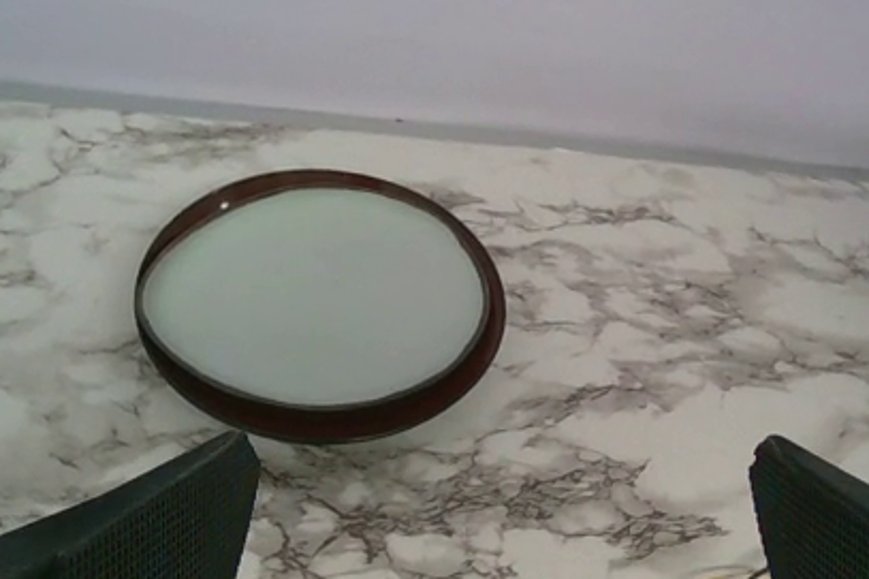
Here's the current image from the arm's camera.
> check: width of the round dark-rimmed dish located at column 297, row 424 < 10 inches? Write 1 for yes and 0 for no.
1
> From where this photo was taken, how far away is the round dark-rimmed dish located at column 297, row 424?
Somewhere near 16.3 inches.
